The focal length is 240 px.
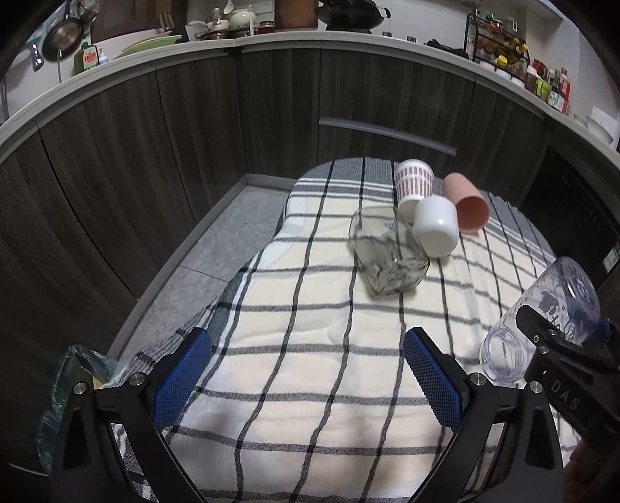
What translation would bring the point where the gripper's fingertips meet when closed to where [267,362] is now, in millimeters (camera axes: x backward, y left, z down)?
(-82, 38, 61)

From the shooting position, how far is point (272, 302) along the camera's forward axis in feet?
0.85

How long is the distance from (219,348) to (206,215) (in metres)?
0.91

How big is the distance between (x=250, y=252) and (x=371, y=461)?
0.91m

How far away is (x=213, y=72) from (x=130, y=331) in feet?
3.42

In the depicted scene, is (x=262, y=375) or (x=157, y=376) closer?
(x=157, y=376)

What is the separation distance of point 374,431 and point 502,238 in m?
0.41

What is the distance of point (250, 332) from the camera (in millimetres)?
233

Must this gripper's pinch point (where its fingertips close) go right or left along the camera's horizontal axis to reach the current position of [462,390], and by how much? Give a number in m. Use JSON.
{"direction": "right", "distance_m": 0.054}

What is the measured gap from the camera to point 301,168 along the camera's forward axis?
3.637 feet

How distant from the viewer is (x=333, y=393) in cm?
19.4

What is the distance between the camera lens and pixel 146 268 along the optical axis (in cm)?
70.3

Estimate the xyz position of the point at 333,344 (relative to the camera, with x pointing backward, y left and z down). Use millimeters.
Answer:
(-226, -26, 81)

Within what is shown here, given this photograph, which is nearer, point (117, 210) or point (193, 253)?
point (117, 210)

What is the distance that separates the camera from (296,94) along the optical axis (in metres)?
0.82

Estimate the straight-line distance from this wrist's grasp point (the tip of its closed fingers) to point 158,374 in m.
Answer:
0.08

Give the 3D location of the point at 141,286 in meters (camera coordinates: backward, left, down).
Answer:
(-0.694, 0.586, 0.085)

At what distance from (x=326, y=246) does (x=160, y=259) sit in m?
0.73

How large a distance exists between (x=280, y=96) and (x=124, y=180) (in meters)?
0.72

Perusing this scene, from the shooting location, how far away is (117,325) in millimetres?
594

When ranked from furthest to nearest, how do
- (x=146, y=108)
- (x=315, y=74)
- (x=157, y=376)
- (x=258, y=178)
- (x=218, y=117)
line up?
(x=258, y=178) > (x=218, y=117) > (x=315, y=74) > (x=146, y=108) > (x=157, y=376)

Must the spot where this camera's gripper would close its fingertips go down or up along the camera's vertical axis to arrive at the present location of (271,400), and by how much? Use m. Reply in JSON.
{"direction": "down", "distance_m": 0.090}

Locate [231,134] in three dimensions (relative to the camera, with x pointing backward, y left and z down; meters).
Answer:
(-0.961, 0.352, -0.600)

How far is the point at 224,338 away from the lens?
22.7 cm

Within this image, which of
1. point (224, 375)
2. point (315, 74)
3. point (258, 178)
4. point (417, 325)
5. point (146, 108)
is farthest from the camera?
point (258, 178)

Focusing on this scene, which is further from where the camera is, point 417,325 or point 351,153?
point 351,153

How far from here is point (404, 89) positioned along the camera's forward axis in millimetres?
675
